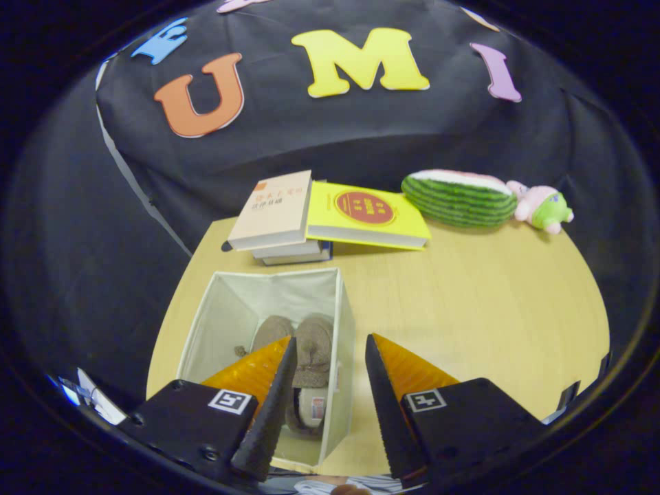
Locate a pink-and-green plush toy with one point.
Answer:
[544,207]

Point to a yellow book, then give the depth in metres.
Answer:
[364, 214], 0.453 metres

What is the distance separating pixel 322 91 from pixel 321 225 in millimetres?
445

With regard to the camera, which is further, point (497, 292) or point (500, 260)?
point (500, 260)

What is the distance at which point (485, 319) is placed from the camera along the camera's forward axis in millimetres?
303

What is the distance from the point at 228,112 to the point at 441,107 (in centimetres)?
62.8

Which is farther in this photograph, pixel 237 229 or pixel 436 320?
pixel 237 229

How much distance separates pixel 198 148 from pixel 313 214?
20.70 inches

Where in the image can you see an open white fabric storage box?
(344, 323)

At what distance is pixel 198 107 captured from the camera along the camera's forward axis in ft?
1.473

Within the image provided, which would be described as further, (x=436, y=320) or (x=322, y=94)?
(x=322, y=94)

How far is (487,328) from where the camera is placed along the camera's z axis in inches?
11.34

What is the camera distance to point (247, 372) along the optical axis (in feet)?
0.309

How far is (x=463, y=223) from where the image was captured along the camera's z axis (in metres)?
0.454

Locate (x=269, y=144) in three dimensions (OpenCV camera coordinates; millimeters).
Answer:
(-182, -354, 579)

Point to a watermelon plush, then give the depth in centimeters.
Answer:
(458, 198), 41.0 centimeters

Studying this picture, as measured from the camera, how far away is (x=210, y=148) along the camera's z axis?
57.3cm

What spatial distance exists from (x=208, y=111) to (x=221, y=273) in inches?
23.50

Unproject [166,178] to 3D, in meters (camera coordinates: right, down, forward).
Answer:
(-0.632, -0.309, 0.637)

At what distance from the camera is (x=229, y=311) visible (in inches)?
11.83

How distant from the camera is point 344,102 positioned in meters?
0.483
